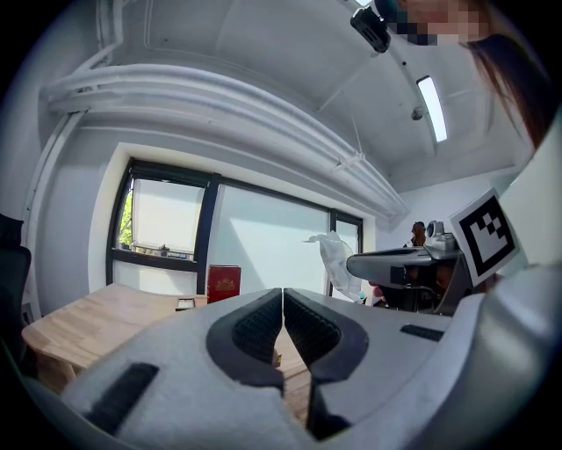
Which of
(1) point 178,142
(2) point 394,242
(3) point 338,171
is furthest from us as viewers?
(2) point 394,242

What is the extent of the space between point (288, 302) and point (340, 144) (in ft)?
4.074

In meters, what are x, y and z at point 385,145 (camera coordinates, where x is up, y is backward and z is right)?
(1.579, -2.049, 2.098)

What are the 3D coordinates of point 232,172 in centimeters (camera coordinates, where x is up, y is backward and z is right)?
(47.9, -116.5, -46.4)

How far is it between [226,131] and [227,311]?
1.269m

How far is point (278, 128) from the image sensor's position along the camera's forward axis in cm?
89.7

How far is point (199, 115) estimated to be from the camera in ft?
2.298

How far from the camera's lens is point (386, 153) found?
7.340ft

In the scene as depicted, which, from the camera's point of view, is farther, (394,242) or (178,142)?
(394,242)

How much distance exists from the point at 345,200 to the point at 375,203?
902mm

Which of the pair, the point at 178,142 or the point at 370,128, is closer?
the point at 178,142

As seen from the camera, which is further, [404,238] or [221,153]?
[404,238]

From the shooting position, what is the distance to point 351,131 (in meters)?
1.972

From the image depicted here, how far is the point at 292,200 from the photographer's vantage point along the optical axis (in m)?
1.629

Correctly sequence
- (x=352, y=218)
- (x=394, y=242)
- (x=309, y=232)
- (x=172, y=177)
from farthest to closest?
1. (x=394, y=242)
2. (x=352, y=218)
3. (x=309, y=232)
4. (x=172, y=177)

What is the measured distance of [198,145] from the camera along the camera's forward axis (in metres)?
0.909

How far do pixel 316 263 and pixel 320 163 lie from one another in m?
1.271

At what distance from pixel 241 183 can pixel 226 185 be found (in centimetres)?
16.7

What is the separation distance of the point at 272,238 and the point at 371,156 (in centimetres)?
279.4

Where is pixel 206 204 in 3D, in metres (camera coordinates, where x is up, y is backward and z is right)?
(0.179, -1.150, -0.704)

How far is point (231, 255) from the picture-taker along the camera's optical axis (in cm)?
126.5

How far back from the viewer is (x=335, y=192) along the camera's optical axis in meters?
1.614

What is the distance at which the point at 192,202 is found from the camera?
1226 millimetres
